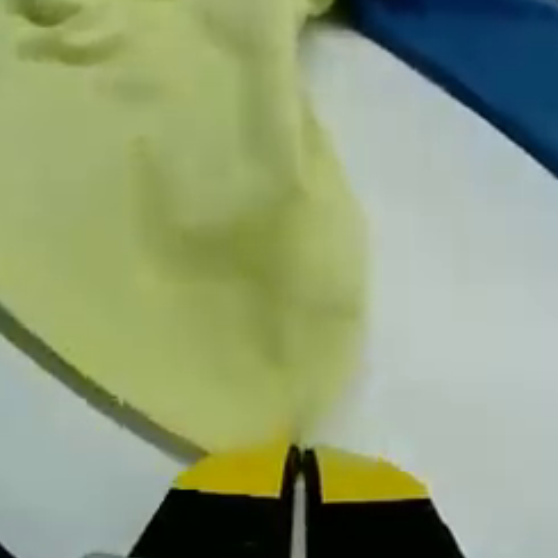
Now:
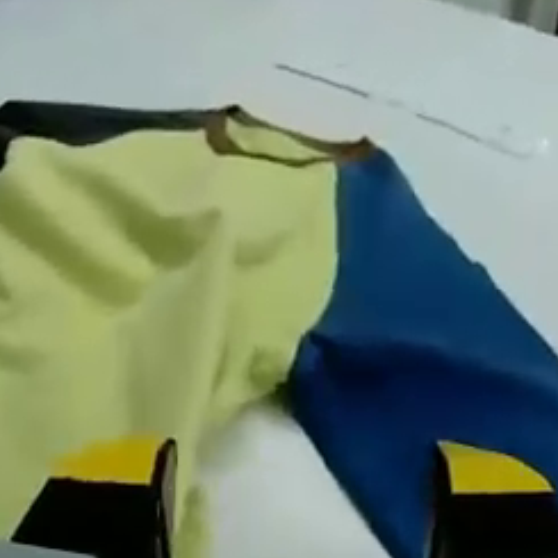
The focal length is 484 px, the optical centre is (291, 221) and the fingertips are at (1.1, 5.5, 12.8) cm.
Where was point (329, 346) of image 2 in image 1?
out of view
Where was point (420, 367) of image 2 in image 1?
out of view
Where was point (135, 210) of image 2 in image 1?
out of view
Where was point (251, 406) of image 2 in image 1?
[315, 22]
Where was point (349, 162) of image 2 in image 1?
out of view
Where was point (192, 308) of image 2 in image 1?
out of view
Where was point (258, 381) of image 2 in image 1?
out of view
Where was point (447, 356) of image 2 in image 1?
out of view
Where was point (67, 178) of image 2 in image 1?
out of view
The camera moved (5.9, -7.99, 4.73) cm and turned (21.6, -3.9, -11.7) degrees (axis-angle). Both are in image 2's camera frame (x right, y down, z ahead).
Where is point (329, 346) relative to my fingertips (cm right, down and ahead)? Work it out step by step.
Match in image 1: out of view, so can't triangulate
Depth ~ 19.8 cm
Right of the camera ~ 1.6 cm
Down from the camera ~ 5.3 cm
Offset = (right, down, depth) - fingertips = (1.6, 5.3, 19.8) - (1.1, 5.5, 12.8) = (0.5, -0.2, 7.0) cm
Between the fingers? no
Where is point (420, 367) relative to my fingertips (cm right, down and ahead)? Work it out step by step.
Match in image 1: out of view, so can't triangulate
Depth ~ 19.9 cm
Right of the camera ~ 5.6 cm
Down from the camera ~ 6.4 cm
Offset = (right, down, depth) - fingertips = (5.6, 6.4, 19.9) - (1.1, 5.5, 12.8) = (4.5, 0.9, 7.1) cm
Between the fingers? no
